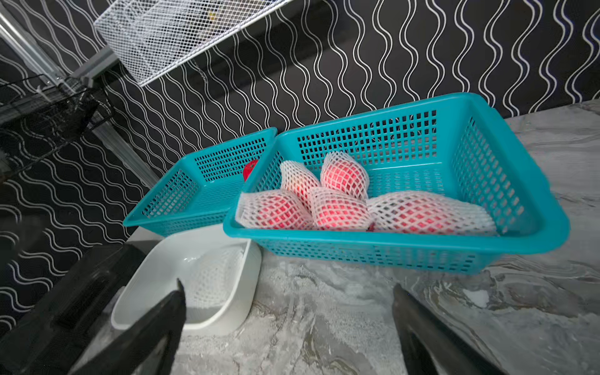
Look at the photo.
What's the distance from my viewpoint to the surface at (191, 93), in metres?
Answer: 0.555m
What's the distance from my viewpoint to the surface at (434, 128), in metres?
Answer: 0.352m
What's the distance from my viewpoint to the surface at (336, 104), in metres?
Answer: 0.479m
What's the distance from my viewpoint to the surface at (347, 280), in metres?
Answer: 0.296m
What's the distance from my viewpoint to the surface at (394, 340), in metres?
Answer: 0.229m
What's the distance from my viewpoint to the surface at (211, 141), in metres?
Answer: 0.635m
